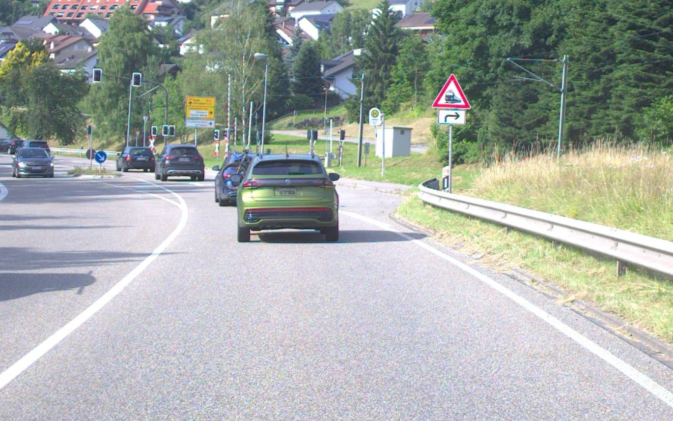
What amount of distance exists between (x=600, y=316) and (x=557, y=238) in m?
7.28

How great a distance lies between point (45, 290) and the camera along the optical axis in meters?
18.6

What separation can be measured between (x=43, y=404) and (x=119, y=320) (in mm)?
5021

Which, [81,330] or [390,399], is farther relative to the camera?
[81,330]

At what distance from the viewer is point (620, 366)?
12068mm

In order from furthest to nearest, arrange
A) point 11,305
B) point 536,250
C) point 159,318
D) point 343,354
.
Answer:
point 536,250, point 11,305, point 159,318, point 343,354

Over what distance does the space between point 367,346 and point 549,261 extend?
770 centimetres

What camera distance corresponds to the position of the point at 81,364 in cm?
1219

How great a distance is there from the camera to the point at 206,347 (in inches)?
518

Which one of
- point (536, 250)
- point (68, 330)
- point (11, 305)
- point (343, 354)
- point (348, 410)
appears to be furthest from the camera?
point (536, 250)

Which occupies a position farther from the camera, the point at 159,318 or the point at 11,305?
the point at 11,305

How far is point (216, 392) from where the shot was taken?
1069cm

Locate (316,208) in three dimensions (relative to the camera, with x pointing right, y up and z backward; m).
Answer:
(-0.33, 0.03, -27.26)

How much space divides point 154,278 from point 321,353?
7.49 meters

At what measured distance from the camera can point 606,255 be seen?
19.8 meters

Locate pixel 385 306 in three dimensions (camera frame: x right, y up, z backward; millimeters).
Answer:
(484, -943, -16711)

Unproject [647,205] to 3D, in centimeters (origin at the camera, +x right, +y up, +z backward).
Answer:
(461, 7, -2488)

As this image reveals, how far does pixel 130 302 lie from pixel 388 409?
24.4ft

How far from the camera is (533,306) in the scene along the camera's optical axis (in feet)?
55.0

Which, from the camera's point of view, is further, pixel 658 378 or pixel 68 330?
pixel 68 330

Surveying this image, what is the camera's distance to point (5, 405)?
10186 mm

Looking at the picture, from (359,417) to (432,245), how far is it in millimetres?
17229

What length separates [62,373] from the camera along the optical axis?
1161cm
